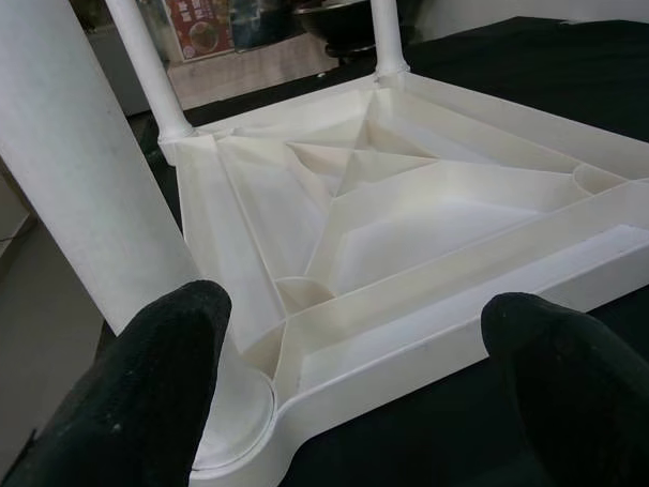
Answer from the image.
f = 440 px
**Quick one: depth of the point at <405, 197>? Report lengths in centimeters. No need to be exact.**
Maybe 35 cm.

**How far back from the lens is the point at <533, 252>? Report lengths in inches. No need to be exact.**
Roughly 10 in from the viewpoint.

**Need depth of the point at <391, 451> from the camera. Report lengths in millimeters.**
191 mm.

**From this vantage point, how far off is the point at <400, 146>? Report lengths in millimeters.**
About 432 mm from the camera.

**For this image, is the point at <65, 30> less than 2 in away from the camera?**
no

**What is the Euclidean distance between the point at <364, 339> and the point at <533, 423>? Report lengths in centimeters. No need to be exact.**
Roughly 15 cm in a straight line.

